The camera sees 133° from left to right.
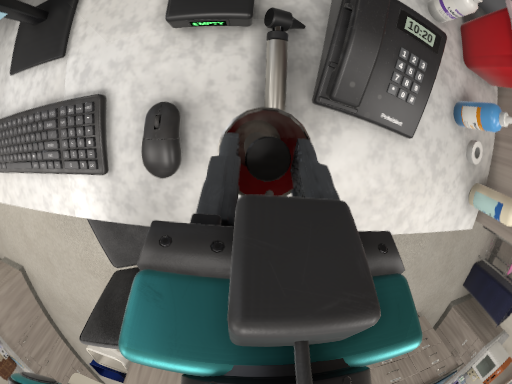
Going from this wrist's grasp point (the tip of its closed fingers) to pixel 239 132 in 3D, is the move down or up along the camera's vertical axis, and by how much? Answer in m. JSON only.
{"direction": "up", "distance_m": 0.034}

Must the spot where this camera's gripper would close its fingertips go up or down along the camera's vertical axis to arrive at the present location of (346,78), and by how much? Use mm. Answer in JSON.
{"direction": "up", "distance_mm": 110}

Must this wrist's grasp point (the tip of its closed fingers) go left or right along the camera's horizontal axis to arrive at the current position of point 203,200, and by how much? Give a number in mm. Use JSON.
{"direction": "left", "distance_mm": 31}

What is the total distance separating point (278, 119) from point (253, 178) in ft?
0.20

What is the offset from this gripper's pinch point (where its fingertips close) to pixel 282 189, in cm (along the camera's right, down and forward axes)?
(1.3, 2.7, 1.3)

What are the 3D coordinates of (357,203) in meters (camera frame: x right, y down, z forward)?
(0.175, 0.020, 0.353)

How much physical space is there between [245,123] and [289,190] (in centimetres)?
10.0

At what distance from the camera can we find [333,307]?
3.6 cm

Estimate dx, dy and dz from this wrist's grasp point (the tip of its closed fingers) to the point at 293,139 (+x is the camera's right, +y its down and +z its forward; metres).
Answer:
(0.025, -0.016, 0.027)

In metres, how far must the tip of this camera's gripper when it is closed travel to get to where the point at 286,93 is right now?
0.18

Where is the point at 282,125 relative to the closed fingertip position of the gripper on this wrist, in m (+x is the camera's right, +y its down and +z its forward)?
(0.016, -0.030, 0.030)

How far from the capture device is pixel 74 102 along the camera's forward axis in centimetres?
25.7

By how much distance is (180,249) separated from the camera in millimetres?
67

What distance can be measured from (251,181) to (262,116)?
57mm

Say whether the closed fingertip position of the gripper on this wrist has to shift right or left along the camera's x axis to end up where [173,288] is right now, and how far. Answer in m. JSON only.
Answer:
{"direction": "left", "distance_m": 0.031}

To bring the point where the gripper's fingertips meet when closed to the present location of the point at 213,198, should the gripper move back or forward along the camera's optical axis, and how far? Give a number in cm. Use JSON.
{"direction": "back", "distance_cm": 5.8}

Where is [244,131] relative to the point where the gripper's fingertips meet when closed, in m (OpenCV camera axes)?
(-0.019, -0.035, 0.069)

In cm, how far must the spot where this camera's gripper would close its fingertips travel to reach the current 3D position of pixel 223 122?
17.3

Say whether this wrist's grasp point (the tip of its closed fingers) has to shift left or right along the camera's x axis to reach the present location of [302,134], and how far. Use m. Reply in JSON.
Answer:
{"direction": "right", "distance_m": 0.026}

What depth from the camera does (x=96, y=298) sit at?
1568mm
